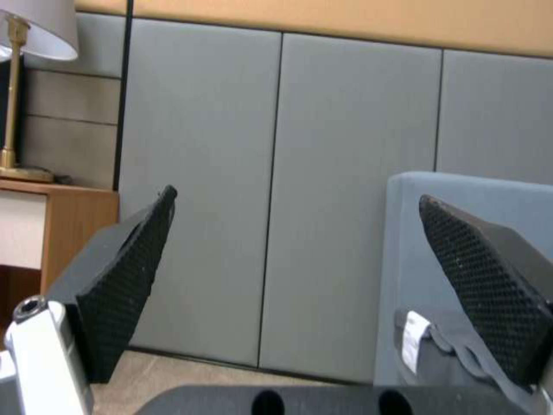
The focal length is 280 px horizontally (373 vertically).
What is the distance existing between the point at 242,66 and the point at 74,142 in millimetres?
653

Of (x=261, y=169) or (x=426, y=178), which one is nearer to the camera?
(x=426, y=178)

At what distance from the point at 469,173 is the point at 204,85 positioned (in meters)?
0.948

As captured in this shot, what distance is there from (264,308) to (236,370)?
0.195 meters

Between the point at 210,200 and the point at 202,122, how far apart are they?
21.0 centimetres

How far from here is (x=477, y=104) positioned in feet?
3.106

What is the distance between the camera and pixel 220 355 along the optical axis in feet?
3.321

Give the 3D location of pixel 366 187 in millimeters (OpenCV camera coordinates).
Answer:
(304, -50, 970)

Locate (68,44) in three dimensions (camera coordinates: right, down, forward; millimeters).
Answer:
(-648, -376, 855)

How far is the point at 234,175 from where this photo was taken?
99.4cm

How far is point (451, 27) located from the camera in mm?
948

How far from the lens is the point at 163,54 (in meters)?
0.994

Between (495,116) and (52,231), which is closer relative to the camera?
(52,231)

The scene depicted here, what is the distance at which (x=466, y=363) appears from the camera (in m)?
0.423

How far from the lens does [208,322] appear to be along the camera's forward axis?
39.81 inches

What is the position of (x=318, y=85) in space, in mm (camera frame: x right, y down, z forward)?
(140, -317, 972)

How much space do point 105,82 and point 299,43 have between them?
27.60 inches

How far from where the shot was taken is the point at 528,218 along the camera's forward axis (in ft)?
2.497

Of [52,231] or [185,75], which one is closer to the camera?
[52,231]

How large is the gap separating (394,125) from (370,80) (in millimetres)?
142

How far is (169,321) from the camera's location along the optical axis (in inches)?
40.08
